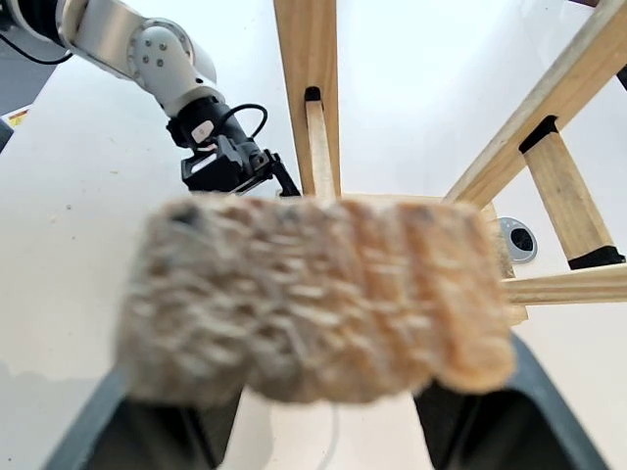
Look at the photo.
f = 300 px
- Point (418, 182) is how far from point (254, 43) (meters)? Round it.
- The distance is about 0.30m.
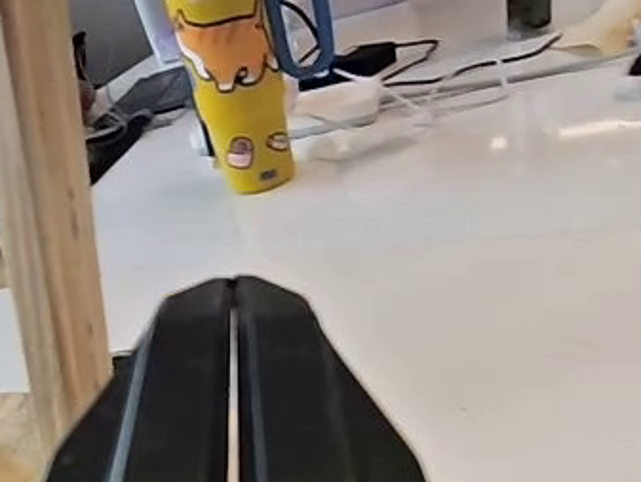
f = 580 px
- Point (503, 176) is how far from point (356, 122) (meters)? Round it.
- The distance is about 0.19m.
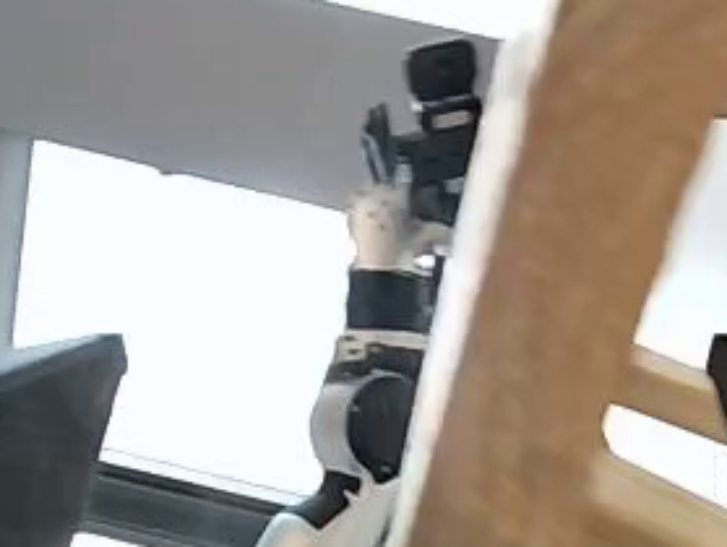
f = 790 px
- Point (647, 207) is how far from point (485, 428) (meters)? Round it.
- The distance is about 0.03m.
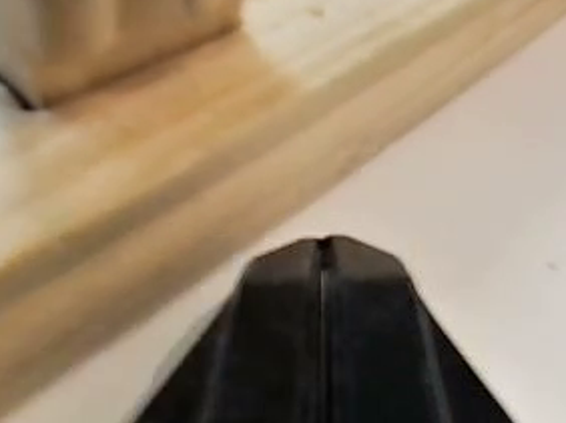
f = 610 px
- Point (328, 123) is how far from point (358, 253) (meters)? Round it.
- The distance is about 0.03m.
